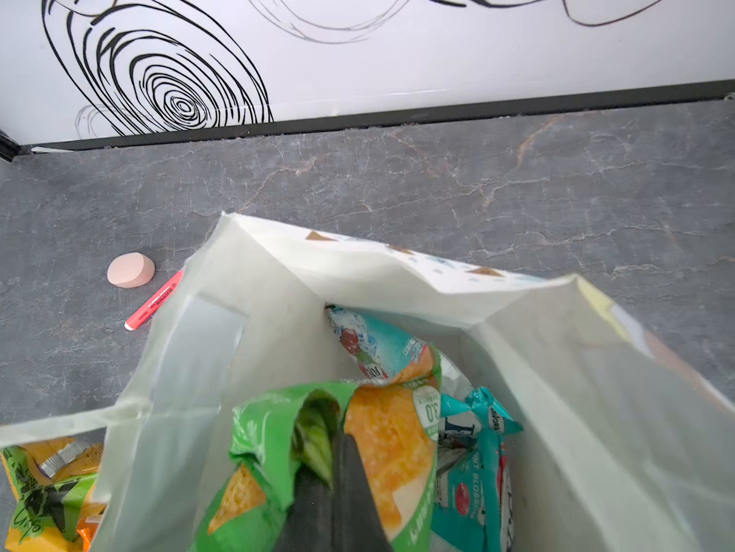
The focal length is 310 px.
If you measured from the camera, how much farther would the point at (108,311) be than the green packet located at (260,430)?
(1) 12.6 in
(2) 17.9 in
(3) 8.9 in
1
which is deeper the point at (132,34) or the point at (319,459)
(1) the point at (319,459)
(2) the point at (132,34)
2
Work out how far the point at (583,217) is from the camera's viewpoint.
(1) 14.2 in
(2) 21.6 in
1
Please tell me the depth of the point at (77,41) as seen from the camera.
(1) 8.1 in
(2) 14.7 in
2
